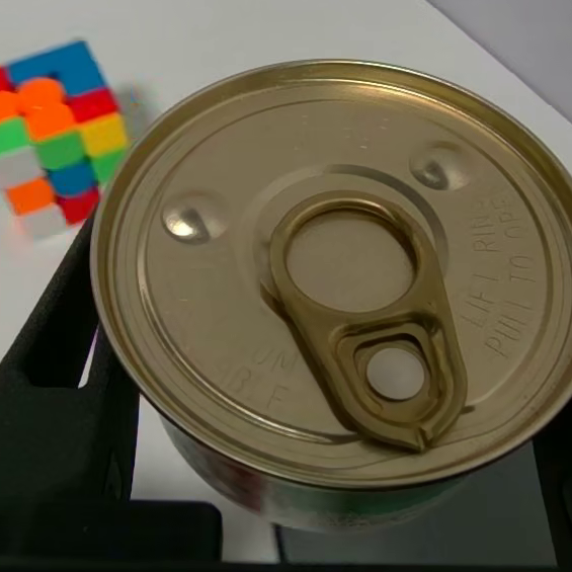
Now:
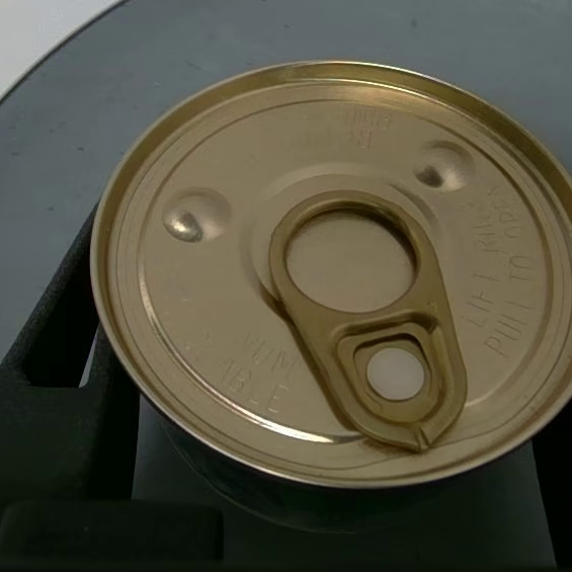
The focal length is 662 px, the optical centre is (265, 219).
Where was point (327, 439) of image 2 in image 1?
moved
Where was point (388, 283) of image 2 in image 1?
moved
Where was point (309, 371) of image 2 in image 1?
moved
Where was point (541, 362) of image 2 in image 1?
on the gripper
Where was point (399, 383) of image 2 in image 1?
moved
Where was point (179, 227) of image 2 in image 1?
moved
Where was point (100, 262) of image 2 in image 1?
on the gripper
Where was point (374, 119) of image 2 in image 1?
moved
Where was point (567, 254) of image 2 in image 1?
on the gripper
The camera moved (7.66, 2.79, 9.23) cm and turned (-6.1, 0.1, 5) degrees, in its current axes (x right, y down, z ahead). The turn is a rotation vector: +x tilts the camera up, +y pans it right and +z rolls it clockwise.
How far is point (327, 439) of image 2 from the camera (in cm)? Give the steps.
In image 1: it moved, so can't triangulate
Depth by eye ≈ 8.2 cm
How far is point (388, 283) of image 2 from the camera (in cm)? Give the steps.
In image 1: it moved, so can't triangulate
Depth by eye ≈ 9.2 cm
